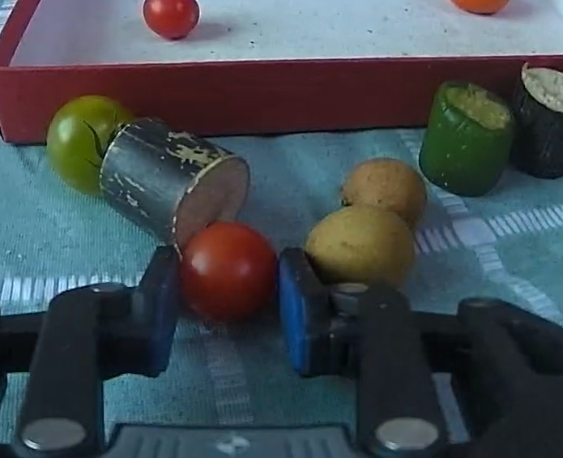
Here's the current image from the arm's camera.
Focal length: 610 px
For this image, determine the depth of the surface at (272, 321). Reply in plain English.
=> The surface at (272, 321) lies at roughly 15.6 cm from the camera.
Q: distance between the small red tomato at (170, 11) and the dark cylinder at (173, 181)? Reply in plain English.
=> The dark cylinder at (173, 181) lies at a distance from the small red tomato at (170, 11) of about 13.5 cm.
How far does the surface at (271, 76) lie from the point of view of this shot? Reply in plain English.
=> In camera coordinates, the surface at (271, 76) has a depth of 20.8 cm.
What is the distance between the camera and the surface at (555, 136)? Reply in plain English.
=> Relative to the camera, the surface at (555, 136) sits at a depth of 20.4 cm.
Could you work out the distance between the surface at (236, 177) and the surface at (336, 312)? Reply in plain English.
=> The surface at (236, 177) and the surface at (336, 312) are 7.7 cm apart.
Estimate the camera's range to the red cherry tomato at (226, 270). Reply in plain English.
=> The picture puts the red cherry tomato at (226, 270) at a depth of 14.4 cm.
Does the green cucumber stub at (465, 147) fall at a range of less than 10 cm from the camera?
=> No
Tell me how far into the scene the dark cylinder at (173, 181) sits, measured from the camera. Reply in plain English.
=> Measured from the camera, the dark cylinder at (173, 181) is 16.5 cm away.
